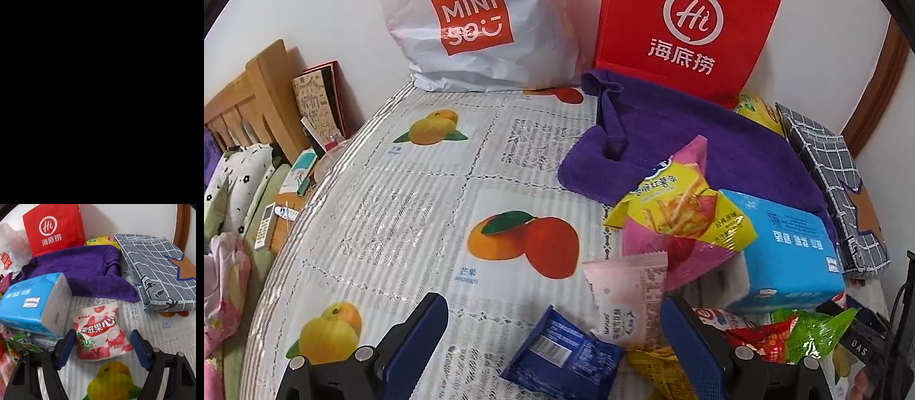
> The lychee gummy packet at pixel x=99, y=331 — depth (inches)? Use a full sentence.
In camera coordinates, the lychee gummy packet at pixel x=99, y=331 has a depth of 4.1 inches.
> When you look at this photo, can you tell me which of the two, the point at x=95, y=275 or the point at x=85, y=368, is positioned farther away from the camera that took it? Use a full sentence.
Comparing how far the point at x=95, y=275 and the point at x=85, y=368 are from the camera, the farther is the point at x=95, y=275.
> If you measured from the camera, would the point at x=128, y=322 or the point at x=106, y=258 be closer? Use a full sentence.
Between the point at x=128, y=322 and the point at x=106, y=258, the one more in the foreground is the point at x=128, y=322.
> Along the camera's viewing axis, how much farther is the point at x=125, y=260 than the point at x=34, y=299 (inches)? Use a full sentence.
Relative to the camera, the point at x=125, y=260 is deeper than the point at x=34, y=299 by 5.6 inches.
> distance camera the point at x=61, y=374
I need it in inches. Use a full sentence.
In this image, the depth of the point at x=61, y=374 is roughly 3.3 inches.
